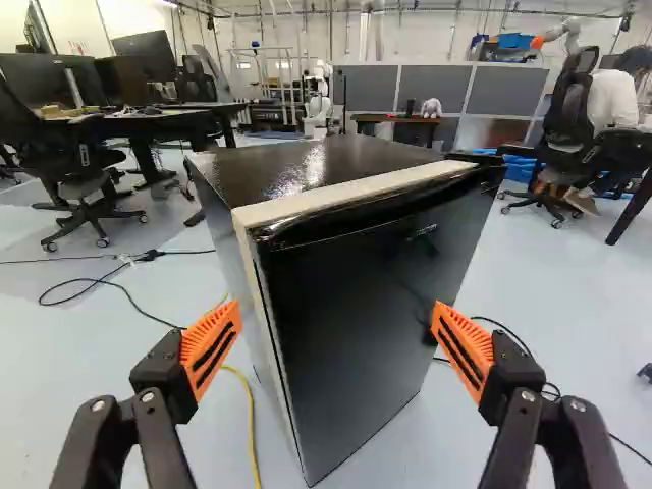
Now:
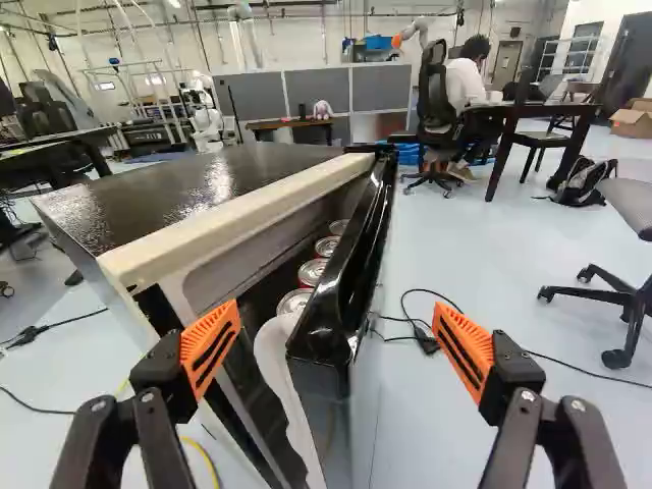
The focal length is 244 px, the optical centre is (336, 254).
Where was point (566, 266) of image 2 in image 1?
out of view
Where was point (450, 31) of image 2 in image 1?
[609, 36]
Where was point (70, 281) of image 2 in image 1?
[188, 223]
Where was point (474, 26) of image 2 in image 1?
[641, 34]
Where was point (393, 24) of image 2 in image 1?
[538, 23]
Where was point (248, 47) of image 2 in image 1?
[372, 38]
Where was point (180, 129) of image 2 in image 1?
[294, 113]
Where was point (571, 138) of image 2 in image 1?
out of view
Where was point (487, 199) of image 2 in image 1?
[609, 241]
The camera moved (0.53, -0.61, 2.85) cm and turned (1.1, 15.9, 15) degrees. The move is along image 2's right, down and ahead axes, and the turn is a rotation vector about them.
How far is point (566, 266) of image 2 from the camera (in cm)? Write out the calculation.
Same point in image 1: out of view, so can't triangulate
Estimated depth ≈ 139.8 cm
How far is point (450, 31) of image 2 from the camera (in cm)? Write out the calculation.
Same point in image 1: (609, 36)
Lens distortion: too large to triangulate
Estimated depth ≈ 690.3 cm
